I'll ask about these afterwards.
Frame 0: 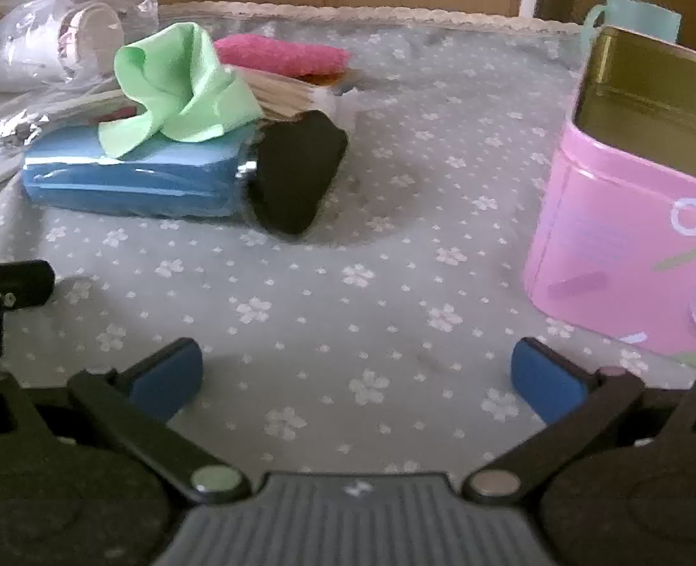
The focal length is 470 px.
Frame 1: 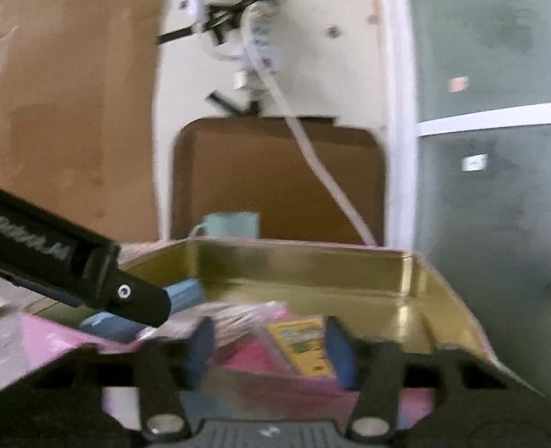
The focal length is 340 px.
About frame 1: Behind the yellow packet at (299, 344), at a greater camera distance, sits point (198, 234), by 29.7 cm.
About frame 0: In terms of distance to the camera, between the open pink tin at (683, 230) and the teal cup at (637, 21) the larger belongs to the teal cup.
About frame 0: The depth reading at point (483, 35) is 41.0 cm.
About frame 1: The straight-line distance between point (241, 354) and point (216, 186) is 35.8 cm.
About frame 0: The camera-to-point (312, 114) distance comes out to 19.9 cm.
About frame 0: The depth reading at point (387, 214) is 21.0 cm.
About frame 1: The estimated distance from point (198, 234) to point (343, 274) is 22.1 cm.
